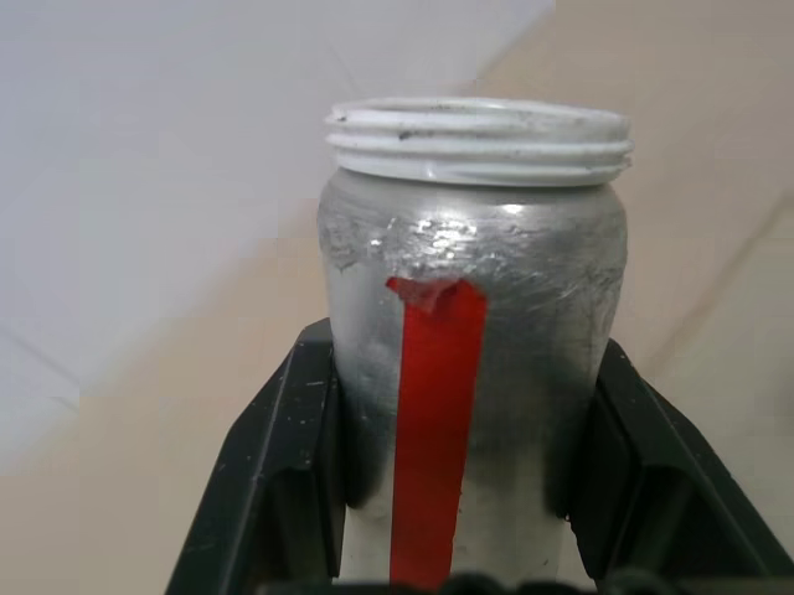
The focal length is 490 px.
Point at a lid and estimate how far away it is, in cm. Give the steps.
Location: (431, 139)
Endpoints: (329, 135), (632, 147)
Size in the image = √((632 − 329)² + (147 − 135)²) = 303 px
Real size ≈ 3.8 cm
Depth = focal length × real size / size in the image = 490 × 3.8 / 303 = 6.1 cm
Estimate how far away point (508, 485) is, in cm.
6.8
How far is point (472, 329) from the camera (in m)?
0.059
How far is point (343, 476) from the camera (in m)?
0.074
